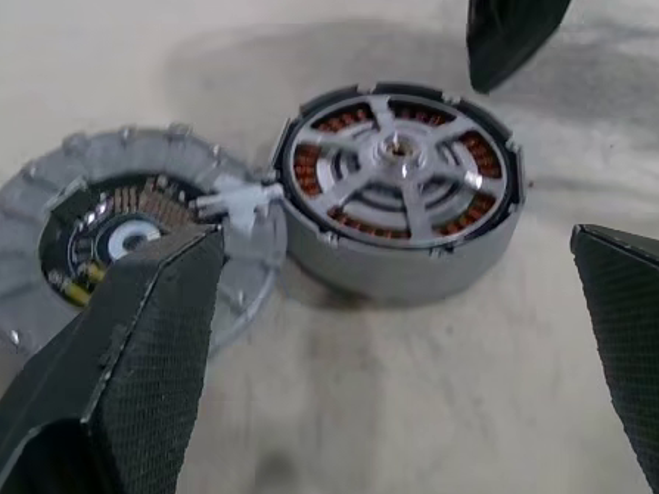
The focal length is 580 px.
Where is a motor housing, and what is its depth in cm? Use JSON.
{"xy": [401, 261], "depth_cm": 17.7}
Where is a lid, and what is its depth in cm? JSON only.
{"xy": [114, 239], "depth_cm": 16.3}
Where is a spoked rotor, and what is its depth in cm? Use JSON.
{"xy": [398, 174], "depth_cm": 19.5}
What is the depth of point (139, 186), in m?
0.18
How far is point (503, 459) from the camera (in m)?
0.15
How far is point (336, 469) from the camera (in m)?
0.15
